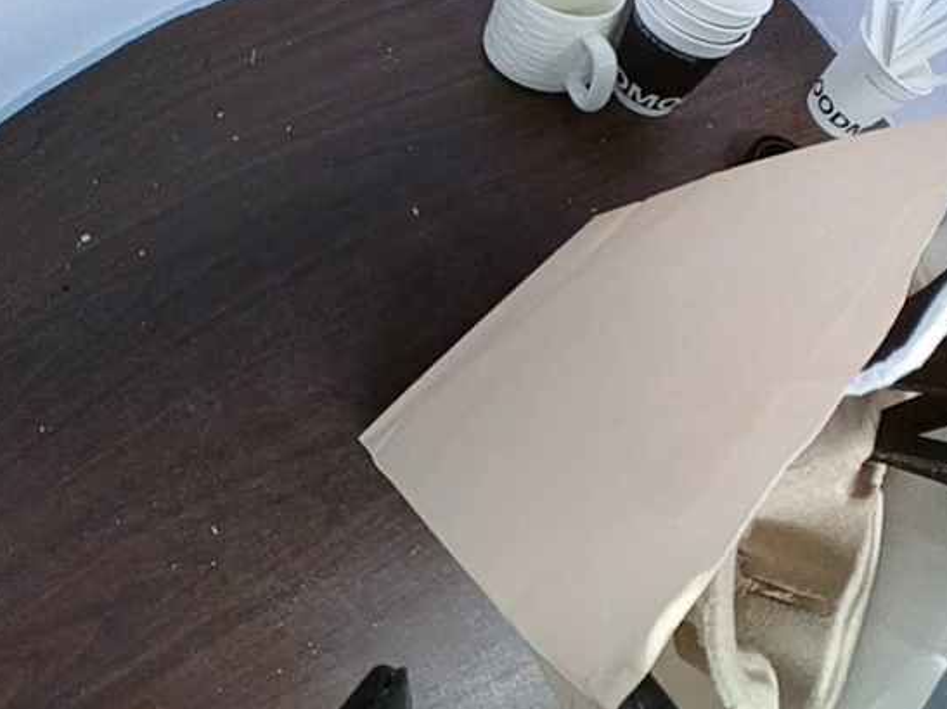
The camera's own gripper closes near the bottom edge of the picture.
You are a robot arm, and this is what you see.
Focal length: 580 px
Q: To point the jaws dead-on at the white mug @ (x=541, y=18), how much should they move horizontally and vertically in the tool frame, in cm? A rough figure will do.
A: Right by 2 centimeters, up by 18 centimeters
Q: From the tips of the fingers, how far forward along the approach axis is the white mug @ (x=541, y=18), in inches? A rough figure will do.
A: 14 inches
